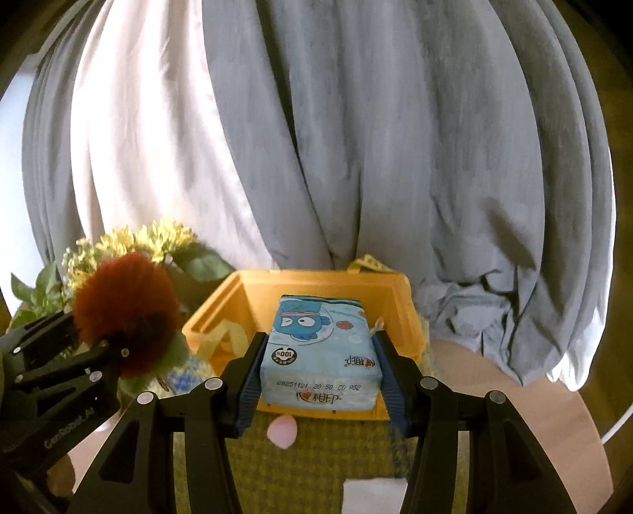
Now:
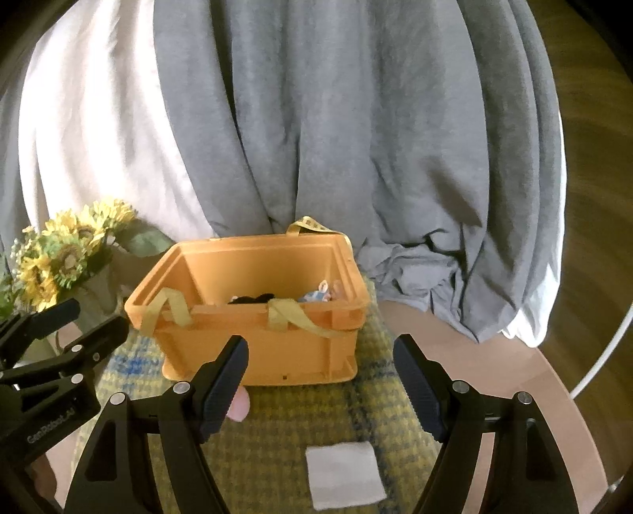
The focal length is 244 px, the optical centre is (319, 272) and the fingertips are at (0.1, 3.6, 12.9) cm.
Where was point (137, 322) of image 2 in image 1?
[195, 347]
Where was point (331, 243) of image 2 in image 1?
[391, 283]
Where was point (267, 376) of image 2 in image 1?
[317, 409]
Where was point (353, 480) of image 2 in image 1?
[384, 511]
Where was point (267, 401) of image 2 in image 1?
[314, 432]
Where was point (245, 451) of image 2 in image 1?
[285, 476]
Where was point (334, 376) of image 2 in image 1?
[382, 413]
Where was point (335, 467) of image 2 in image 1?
[369, 498]
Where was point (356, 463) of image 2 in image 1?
[389, 496]
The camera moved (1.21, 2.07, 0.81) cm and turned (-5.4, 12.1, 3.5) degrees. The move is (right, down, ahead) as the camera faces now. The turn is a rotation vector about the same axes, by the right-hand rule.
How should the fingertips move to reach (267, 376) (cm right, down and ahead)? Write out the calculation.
Match in image 1: (317, 409)
Lens distortion: too large to triangulate
Depth by eye ≈ 29.7 cm
Right of the camera ≈ -6.8 cm
Down from the camera ≈ 13.9 cm
Offset = (right, down, depth) − fingertips = (-6.8, 13.9, 29.7) − (0.1, 3.6, 12.9) = (-6.9, 10.3, 16.8) cm
Between the fingers? no
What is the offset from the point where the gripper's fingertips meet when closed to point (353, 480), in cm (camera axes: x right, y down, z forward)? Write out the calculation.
Match in image 1: (384, 511)
Lens distortion: too large to triangulate
Depth by eye ≈ 18.1 cm
Right of the camera ≈ 3.6 cm
Down from the camera ≈ 21.5 cm
Offset = (right, down, depth) − fingertips = (3.6, 21.5, 18.1) − (0.1, 3.6, 12.9) = (3.5, 17.9, 5.2) cm
Between the fingers? no
